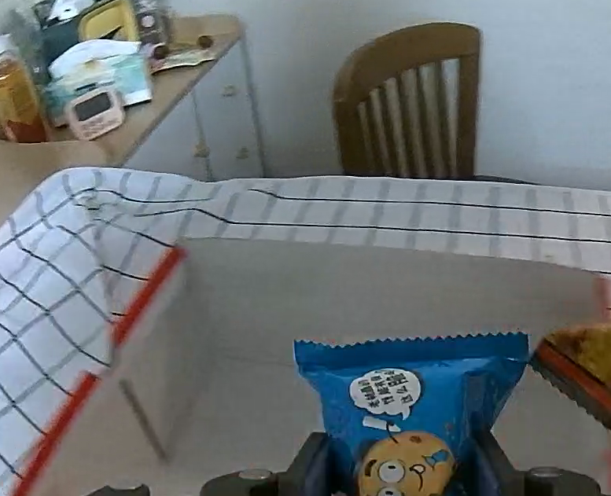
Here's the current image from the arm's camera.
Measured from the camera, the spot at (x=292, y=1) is 113.3 centimetres away.
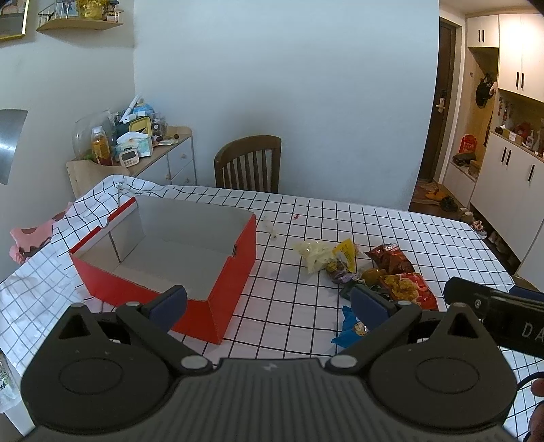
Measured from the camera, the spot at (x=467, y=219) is 198.1 centimetres away.
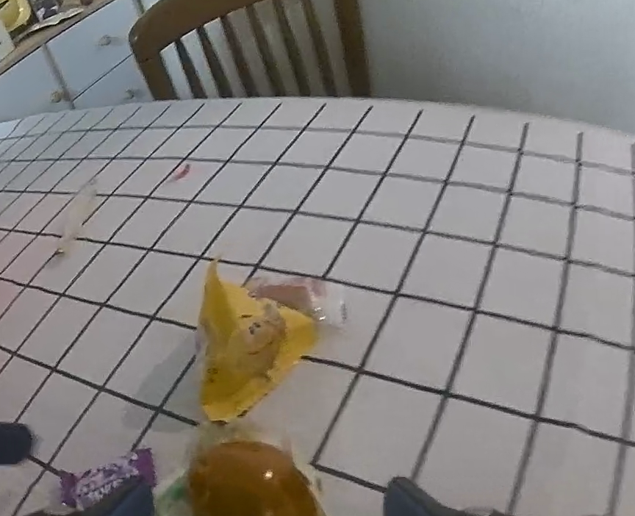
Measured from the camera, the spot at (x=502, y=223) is 28.2 centimetres away.
